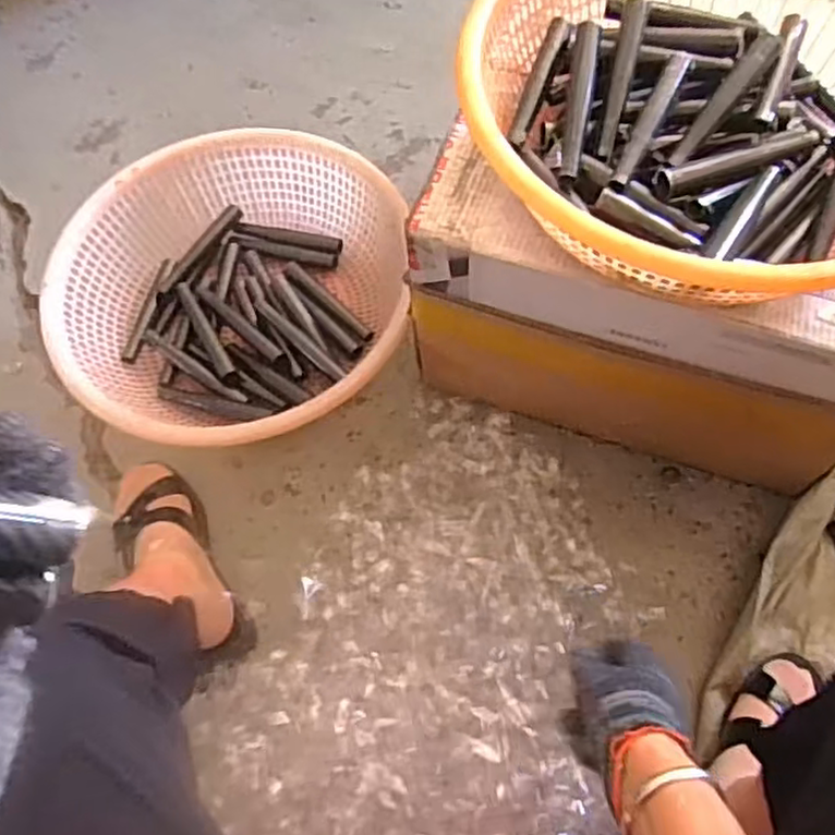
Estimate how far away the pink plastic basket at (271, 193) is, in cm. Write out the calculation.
Edges: (38, 293), (409, 291)
True span ≈ 44.7 cm
Span in the image = sqrt((409 - 38)^2 + (293 - 291)^2) = 371 px
Focal length ≈ 740 px
Distance = focal length * true span / span in the image = 740 * 44.7 / 371 = 89.2 cm
